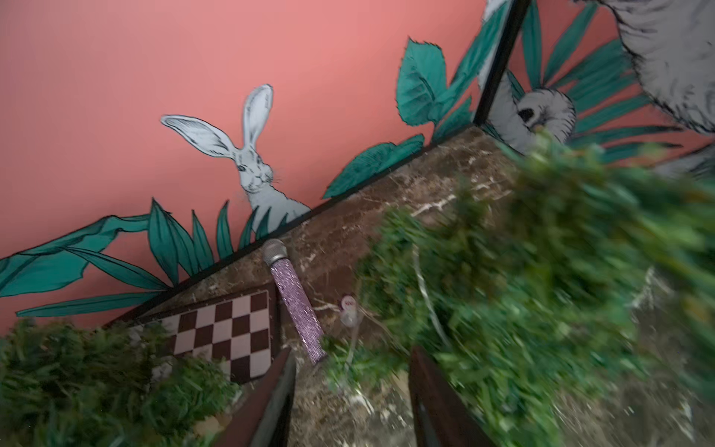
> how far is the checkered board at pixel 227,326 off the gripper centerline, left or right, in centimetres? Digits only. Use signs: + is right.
-21.5
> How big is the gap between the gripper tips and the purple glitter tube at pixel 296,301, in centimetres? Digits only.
37.4
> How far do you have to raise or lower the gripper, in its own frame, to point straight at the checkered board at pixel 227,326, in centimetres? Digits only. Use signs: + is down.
26.8
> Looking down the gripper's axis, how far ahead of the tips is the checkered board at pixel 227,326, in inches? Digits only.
9.7
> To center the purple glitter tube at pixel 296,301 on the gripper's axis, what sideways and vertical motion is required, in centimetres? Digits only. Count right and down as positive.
(-9.7, 23.9)
